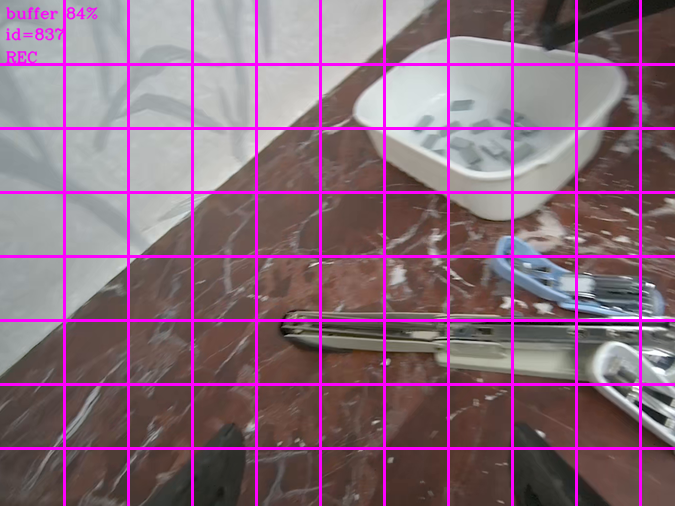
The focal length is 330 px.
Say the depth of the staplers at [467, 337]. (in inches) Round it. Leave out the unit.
9
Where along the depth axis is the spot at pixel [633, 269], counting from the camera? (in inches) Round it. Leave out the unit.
9
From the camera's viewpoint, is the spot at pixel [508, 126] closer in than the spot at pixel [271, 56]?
yes
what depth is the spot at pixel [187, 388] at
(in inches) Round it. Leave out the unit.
14
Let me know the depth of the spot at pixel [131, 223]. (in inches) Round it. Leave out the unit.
22
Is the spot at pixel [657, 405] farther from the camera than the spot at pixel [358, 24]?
no
